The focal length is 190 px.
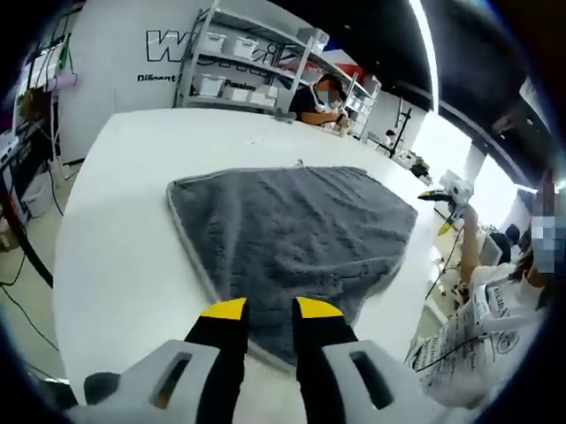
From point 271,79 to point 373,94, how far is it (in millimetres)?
3184

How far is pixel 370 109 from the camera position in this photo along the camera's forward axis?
411.8cm

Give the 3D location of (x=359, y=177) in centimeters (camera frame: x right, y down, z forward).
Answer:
(28.6, -12.4, 59.1)

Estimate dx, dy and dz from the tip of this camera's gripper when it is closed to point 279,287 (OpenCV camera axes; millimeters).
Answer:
(6, 25, 53)

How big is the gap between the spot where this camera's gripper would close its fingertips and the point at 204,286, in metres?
0.08

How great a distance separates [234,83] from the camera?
2.28 meters

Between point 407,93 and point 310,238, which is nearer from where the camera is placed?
point 310,238

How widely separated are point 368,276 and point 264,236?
0.15 metres

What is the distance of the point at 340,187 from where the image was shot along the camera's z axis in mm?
446

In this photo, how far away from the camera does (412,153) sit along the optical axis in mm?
2940

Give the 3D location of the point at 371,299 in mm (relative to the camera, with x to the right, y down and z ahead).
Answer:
(127, 116, 205)

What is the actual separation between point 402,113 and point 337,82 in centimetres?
102.6

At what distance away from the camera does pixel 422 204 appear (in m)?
0.69

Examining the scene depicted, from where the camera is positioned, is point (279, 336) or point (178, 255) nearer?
point (279, 336)

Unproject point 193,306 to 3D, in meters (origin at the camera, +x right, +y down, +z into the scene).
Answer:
(-0.076, 0.085, 0.143)

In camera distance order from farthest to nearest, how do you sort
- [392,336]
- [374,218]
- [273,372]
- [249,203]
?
[374,218]
[249,203]
[392,336]
[273,372]

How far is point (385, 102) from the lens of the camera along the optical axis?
164.35 inches

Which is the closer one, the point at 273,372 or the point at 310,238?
the point at 273,372

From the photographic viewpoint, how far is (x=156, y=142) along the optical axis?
378mm

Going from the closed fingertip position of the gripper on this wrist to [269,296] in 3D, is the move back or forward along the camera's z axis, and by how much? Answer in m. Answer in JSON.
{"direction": "forward", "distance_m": 0.043}

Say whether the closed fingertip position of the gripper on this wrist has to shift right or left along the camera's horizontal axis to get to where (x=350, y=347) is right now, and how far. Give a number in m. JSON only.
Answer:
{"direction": "right", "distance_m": 0.032}

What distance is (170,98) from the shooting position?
5.916ft

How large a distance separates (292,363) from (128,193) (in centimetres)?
30.6

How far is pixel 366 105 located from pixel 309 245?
213.06 inches

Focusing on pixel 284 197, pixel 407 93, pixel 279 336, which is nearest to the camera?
pixel 279 336

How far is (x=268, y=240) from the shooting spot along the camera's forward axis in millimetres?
226

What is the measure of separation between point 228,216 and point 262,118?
914 millimetres
